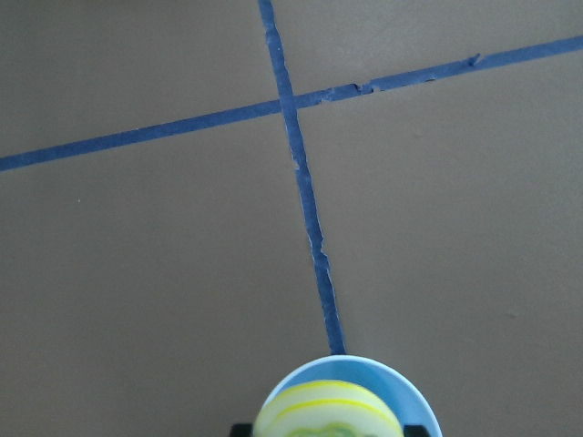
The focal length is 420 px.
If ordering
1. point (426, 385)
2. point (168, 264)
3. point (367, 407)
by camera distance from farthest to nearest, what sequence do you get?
point (168, 264), point (426, 385), point (367, 407)

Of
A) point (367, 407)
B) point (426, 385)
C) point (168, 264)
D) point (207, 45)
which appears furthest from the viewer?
point (207, 45)

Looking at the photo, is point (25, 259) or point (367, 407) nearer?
point (367, 407)

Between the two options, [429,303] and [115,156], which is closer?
[429,303]

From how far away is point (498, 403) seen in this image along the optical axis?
0.245 metres

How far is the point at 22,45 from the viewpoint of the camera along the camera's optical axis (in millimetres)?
309

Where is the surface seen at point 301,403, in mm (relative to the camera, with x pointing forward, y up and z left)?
(141, -63, -3)

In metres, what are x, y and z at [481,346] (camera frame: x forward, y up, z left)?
(0.252, -0.077, -0.113)

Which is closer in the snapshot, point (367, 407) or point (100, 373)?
point (367, 407)

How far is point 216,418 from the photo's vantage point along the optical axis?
252mm

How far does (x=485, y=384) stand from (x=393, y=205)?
4.70 inches

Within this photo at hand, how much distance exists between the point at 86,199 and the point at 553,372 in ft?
1.022

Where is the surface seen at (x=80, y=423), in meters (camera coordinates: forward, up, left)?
(0.256, -0.126, 0.129)

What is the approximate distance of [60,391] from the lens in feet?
0.854

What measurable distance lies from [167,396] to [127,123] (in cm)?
18.2

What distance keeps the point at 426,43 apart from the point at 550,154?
111mm

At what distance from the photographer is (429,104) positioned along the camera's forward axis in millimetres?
283

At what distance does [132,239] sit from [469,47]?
0.860 feet

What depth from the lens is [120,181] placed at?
0.284 m

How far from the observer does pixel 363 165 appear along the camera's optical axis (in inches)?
10.90

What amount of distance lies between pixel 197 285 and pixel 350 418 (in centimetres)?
15.5

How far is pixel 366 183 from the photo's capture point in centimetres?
27.5

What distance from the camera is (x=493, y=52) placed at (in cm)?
28.8
